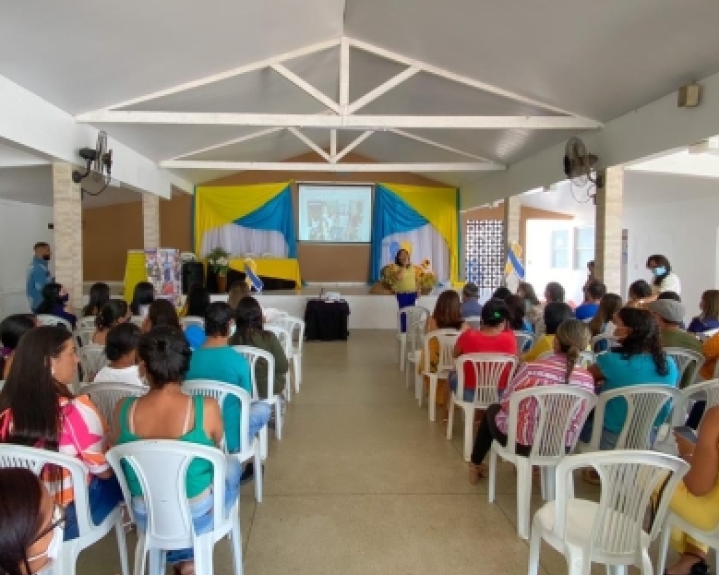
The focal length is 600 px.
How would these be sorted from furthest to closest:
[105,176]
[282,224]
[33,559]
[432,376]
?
[282,224]
[105,176]
[432,376]
[33,559]

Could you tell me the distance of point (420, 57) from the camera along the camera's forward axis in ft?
21.5

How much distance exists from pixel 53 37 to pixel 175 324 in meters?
2.49

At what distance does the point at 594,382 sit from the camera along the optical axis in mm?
3127

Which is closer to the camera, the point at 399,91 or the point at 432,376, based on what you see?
the point at 432,376

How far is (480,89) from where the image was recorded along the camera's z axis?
676 cm

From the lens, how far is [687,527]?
2.07 meters

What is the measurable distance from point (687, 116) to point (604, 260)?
1.72m

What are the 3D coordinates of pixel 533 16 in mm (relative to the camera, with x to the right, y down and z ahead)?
(1320, -2070, 4777)

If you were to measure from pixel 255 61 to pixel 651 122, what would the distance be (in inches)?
156

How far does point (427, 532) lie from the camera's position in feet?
9.08

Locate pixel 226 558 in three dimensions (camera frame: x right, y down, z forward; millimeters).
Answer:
(-569, 1161, 2508)

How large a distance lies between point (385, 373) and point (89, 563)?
4212 mm

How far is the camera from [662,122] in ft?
18.4

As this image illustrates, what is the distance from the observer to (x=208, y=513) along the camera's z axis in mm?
2022

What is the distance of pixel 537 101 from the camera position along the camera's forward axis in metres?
6.66

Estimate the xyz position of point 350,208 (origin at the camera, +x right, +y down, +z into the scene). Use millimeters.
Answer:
(-207, -1679, 12915)

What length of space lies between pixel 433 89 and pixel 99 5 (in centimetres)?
438

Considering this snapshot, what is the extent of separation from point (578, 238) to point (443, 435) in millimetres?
10501

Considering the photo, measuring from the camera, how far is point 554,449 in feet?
9.14

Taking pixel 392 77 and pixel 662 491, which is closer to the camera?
pixel 662 491

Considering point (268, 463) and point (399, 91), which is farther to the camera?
point (399, 91)

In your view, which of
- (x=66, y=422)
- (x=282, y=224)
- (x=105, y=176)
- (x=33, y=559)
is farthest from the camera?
(x=282, y=224)
